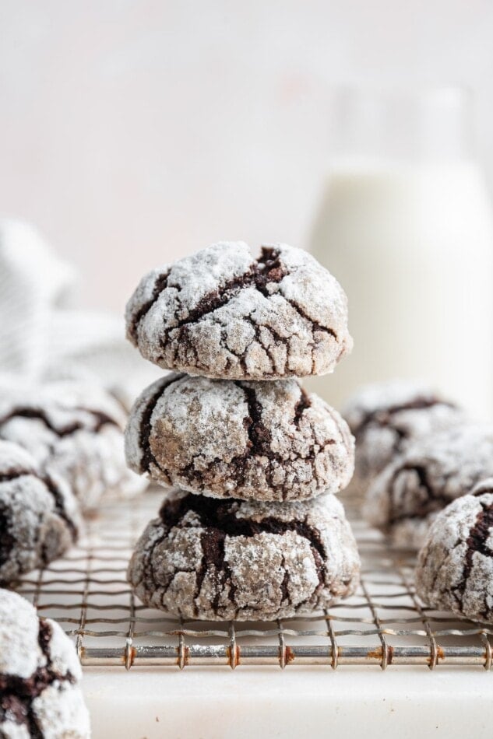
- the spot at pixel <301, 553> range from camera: 33 centimetres
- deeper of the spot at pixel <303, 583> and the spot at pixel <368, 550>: the spot at pixel <368, 550>
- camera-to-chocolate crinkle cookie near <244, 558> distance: 32 centimetres
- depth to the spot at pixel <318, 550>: 33 centimetres
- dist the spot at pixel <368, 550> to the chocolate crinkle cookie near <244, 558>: 8 centimetres
